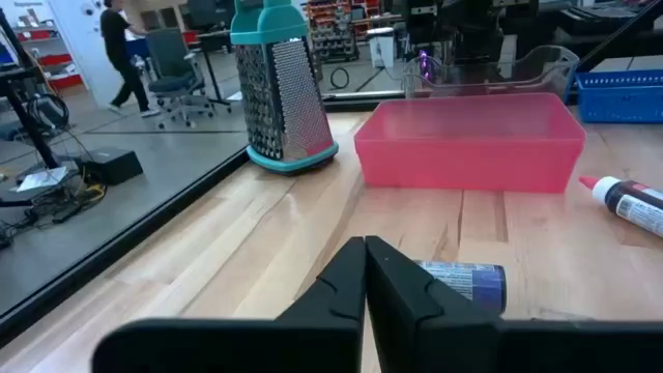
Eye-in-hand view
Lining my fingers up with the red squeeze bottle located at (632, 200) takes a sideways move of twenty-six centimetres right.
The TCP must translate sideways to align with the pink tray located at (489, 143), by fifteen centimetres right.
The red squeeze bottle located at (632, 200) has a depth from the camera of thirty centimetres.
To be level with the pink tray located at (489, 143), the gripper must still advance twenty-five centimetres.
